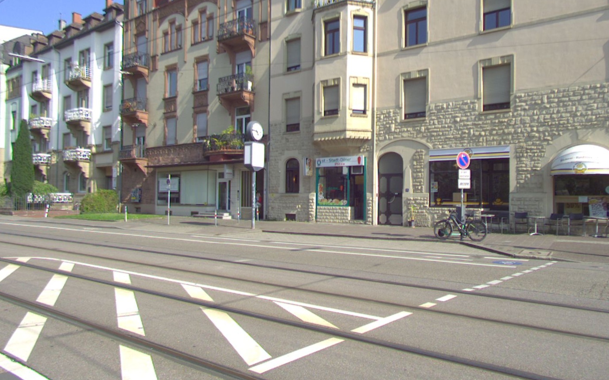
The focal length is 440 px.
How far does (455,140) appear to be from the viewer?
19.7 metres

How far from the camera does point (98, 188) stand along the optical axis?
39358 millimetres

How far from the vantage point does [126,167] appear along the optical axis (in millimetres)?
35764

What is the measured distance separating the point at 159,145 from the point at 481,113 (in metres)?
23.7

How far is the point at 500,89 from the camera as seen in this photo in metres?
18.7

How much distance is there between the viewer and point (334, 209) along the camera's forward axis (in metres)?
23.5

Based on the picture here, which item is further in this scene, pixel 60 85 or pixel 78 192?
pixel 60 85

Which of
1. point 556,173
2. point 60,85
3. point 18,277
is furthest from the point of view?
point 60,85

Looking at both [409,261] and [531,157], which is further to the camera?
[531,157]

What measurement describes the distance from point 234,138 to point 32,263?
18.6 m

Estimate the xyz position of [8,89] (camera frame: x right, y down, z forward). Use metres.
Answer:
(-34.08, -11.29, 52.60)

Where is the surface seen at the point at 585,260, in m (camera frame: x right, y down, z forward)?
(7.70, 1.87, 11.74)

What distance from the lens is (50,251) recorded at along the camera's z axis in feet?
40.3

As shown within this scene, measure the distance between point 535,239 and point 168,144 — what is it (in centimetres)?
2605

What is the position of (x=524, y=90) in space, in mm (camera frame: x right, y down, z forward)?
(9180, -4044, 17931)

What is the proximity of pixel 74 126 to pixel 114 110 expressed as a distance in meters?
6.38

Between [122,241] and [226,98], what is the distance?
14.0 m

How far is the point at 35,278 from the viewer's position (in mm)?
8076

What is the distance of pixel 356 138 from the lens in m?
22.1

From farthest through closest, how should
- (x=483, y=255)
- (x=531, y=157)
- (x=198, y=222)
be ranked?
1. (x=198, y=222)
2. (x=531, y=157)
3. (x=483, y=255)

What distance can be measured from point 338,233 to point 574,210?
9672mm

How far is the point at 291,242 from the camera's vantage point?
17.5 metres
